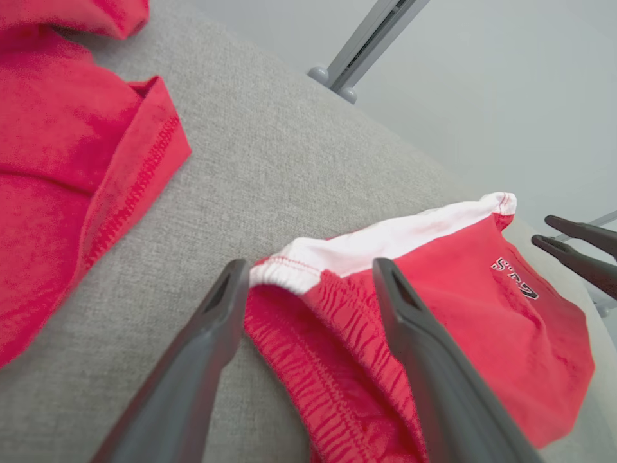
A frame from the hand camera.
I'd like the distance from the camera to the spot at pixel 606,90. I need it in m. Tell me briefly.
Estimated at 0.623 metres.
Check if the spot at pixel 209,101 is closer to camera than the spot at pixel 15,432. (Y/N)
N
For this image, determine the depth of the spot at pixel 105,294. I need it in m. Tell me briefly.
Roughly 0.106 metres from the viewpoint.
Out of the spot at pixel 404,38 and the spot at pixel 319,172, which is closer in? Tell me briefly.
Closer: the spot at pixel 319,172
